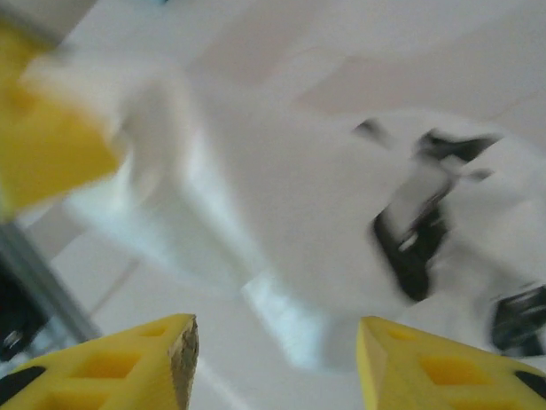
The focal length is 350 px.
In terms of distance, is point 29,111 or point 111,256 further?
point 111,256

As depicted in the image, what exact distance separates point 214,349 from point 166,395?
0.938ft

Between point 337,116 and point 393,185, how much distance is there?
7.98 inches

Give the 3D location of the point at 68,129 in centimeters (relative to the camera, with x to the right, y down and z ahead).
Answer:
(-6.0, -2.2, 10.1)

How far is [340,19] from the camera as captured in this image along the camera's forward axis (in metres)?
0.416

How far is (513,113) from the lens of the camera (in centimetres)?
32.2

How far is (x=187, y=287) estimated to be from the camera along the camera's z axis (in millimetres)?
365

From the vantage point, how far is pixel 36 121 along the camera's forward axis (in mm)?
98

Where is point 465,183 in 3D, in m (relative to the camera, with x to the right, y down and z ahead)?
(0.154, -0.017, 0.277)

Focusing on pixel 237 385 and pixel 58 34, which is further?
pixel 58 34

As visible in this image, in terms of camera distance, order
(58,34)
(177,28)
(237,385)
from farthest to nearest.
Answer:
(58,34) → (177,28) → (237,385)

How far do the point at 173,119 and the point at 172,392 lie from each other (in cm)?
8.3

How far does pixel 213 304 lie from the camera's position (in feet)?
1.150

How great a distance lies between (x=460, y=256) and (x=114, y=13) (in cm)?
60.1

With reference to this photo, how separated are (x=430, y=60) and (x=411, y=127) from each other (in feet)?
0.267

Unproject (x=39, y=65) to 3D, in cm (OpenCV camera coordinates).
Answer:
(-7.5, -4.5, 11.2)

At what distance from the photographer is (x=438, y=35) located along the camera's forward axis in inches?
14.57

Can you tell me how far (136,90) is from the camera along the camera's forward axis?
0.111 metres

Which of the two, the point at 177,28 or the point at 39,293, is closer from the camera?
the point at 39,293

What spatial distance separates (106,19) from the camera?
1.826 ft

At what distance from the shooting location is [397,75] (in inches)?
14.56

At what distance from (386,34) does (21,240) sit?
1.723 feet

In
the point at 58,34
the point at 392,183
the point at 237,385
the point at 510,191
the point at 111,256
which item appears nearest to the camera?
the point at 392,183
